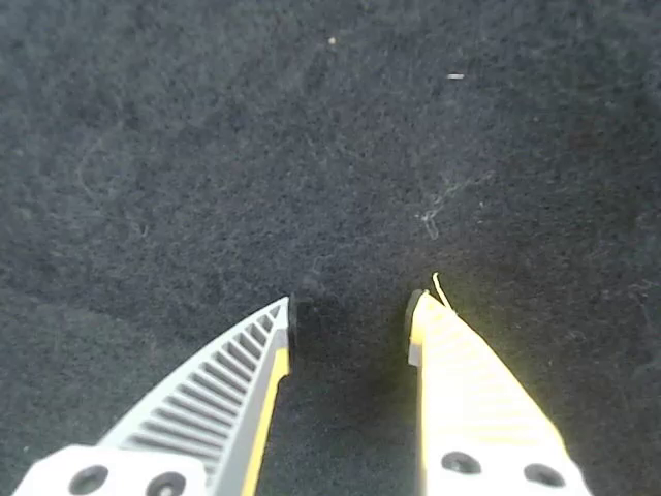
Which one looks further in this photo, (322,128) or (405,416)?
(405,416)

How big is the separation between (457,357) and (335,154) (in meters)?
0.059

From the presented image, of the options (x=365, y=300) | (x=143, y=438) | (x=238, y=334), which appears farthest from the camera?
(x=365, y=300)

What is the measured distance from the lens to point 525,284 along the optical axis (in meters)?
0.133

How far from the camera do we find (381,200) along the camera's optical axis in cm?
12.6

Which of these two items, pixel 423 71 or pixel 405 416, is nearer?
pixel 423 71

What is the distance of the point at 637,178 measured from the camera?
12.2cm

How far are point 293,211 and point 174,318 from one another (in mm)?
49

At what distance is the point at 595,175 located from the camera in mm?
122

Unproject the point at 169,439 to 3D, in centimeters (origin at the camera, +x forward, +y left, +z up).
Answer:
(8.2, 2.8, -3.4)

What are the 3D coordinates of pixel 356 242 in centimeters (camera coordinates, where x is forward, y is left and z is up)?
(13.0, -0.7, 0.2)

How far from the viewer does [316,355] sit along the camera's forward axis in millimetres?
143

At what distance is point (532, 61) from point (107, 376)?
150 millimetres

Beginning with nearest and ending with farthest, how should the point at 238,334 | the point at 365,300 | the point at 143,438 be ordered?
the point at 143,438 → the point at 238,334 → the point at 365,300

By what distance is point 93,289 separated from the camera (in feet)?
0.451

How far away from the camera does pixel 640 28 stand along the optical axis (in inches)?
4.34

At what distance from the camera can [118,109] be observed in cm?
12.1

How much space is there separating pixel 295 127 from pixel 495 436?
0.275 feet

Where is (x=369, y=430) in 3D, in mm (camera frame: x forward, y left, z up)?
(151, -13, -59)

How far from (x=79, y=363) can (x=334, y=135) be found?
0.105 m

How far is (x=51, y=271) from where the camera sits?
13.6 cm

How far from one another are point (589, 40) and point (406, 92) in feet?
0.146
